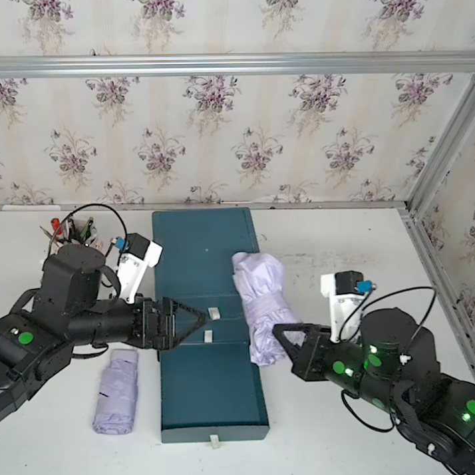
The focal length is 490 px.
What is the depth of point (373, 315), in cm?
54.0
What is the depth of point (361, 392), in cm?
57.4
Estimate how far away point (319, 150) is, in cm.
116.4
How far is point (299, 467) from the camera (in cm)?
83.9
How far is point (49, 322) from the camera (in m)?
0.556
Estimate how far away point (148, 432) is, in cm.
87.0
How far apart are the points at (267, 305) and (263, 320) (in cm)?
2.4
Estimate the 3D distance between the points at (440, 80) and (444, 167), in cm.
22.7
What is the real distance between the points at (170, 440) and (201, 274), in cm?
29.8
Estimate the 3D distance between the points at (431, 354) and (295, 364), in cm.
16.4
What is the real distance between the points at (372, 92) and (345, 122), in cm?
8.4
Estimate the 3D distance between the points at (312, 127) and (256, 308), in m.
0.575
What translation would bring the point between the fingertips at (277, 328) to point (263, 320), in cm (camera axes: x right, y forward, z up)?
-1.9, 0.1, 1.2
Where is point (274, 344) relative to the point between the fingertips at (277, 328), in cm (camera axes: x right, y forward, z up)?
-0.8, -2.1, -1.9
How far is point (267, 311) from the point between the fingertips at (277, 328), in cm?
3.0
